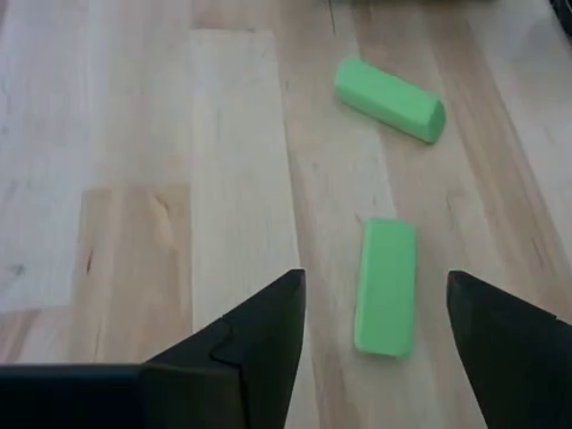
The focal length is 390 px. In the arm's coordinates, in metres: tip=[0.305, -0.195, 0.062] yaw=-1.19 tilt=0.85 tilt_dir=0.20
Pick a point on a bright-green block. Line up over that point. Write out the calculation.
Bright-green block: pixel (384, 316)
Where the gripper would land: (340, 326)
Gap right in the image ≈ 0.017 m
Gap up in the image ≈ 0.003 m
Image right, in the arm's axes = (cos(yaw), sin(yaw)) = (cos(-1.19), sin(-1.19)) = (0.372, -0.928)
Image up, in the arm's axes = (-sin(yaw), cos(yaw)) = (0.928, 0.372)
Move = gap right × image right + gap up × image up = 0.017 × (0.372, -0.928) + 0.003 × (0.928, 0.372) = (0.009, -0.015) m
Target = tip + move = (0.305, -0.195) + (0.009, -0.015) = (0.314, -0.210) m
Distance to move = √(0.009² + (-0.015)²) = 0.017 m
Lined up to begin with (within 0.02 m)? 0.017 < 0.02, so yes
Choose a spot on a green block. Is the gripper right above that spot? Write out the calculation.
Green block: pixel (374, 91)
Where the gripper would land: (340, 326)
Gap right in the image ≈ 0.013 m
Gap up in the image ≈ 0.111 m
Image right, in the arm's axes = (cos(yaw), sin(yaw)) = (cos(-1.19), sin(-1.19)) = (0.372, -0.928)
Image up, in the arm's axes = (-sin(yaw), cos(yaw)) = (0.928, 0.372)
Move = gap right × image right + gap up × image up = 0.013 × (0.372, -0.928) + 0.111 × (0.928, 0.372) = (0.108, 0.029) m
Target = tip + move = (0.305, -0.195) + (0.108, 0.029) = (0.413, -0.166) m
Distance to move = √(0.108² + 0.029²) = 0.112 m
Lined up (within 0.02 m)? 0.112 ≥ 0.02, so no
